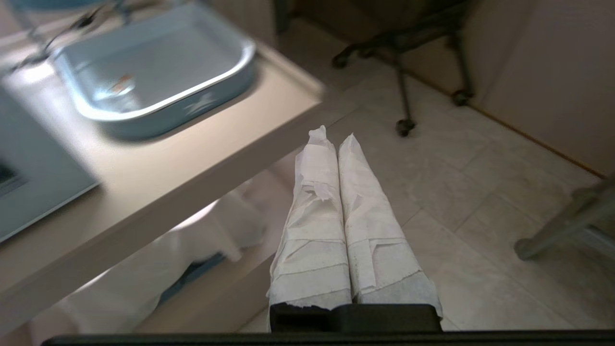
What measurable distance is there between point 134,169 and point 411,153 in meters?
1.45

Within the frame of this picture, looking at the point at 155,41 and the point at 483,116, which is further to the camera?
the point at 483,116

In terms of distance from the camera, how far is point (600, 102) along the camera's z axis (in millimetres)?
1376

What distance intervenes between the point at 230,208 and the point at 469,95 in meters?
1.65

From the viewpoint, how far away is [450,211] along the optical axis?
1.48 metres

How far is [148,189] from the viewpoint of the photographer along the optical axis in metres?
0.51

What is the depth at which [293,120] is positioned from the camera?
1.992 ft

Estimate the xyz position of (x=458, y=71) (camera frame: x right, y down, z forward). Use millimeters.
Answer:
(906, -611, 1846)

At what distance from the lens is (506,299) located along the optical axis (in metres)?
1.25

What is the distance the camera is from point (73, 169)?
0.46 meters

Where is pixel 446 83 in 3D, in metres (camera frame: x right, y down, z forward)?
(0.879, -0.568, 1.955)

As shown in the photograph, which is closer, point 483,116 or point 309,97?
point 309,97

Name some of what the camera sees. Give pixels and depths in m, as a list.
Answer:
- tiled floor (480, 192): 1.538 m

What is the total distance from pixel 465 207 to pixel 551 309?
50.9 cm

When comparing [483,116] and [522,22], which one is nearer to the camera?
[522,22]

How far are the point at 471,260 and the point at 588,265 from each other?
19.79 inches

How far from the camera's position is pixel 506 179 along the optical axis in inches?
62.01

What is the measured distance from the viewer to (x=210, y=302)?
883 millimetres
